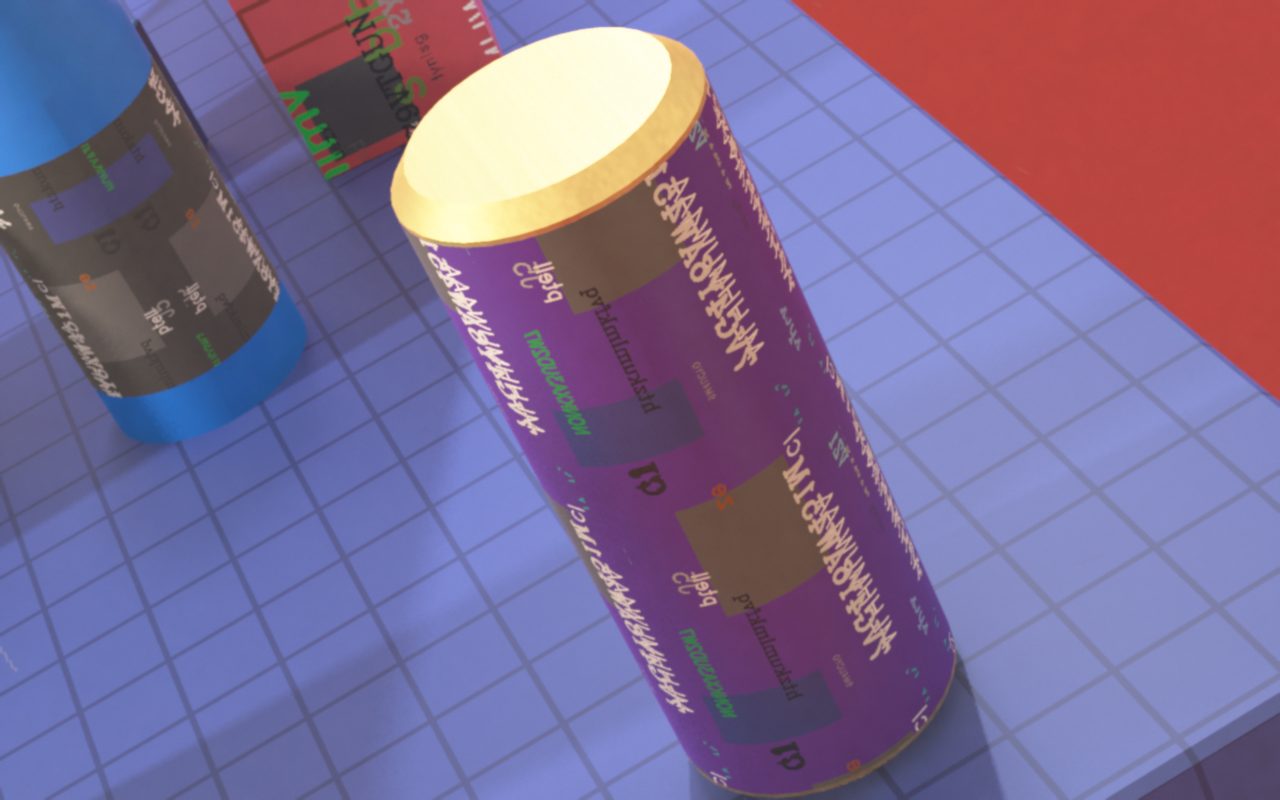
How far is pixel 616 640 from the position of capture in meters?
0.538

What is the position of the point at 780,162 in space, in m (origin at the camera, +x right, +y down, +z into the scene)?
(0.033, -0.056, 0.649)

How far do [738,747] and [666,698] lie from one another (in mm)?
15

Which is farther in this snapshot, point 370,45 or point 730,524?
point 370,45

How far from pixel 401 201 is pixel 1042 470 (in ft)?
0.521

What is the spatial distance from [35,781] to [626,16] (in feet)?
0.889

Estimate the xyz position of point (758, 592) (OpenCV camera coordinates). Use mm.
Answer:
(19, 32, 452)

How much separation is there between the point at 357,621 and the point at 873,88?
0.186 meters

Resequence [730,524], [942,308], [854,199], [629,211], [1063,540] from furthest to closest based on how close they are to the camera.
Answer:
1. [854,199]
2. [942,308]
3. [1063,540]
4. [730,524]
5. [629,211]

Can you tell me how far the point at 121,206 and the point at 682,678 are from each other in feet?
0.705

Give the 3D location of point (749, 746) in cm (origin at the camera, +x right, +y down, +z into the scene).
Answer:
(1.9, 6.0, 47.4)

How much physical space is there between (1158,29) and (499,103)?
1.731 meters

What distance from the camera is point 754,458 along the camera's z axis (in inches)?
17.29

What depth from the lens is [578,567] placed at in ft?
1.838

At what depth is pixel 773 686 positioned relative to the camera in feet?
1.522

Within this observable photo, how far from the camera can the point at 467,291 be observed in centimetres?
42.2

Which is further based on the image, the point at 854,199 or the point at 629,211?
the point at 854,199

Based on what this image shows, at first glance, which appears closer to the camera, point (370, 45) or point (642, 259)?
point (642, 259)

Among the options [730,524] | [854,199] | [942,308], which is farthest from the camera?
[854,199]

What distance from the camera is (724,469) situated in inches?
17.24

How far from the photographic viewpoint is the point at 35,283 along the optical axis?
63.6 cm

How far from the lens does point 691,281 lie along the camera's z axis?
42.1 cm

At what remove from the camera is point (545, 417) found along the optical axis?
0.435m
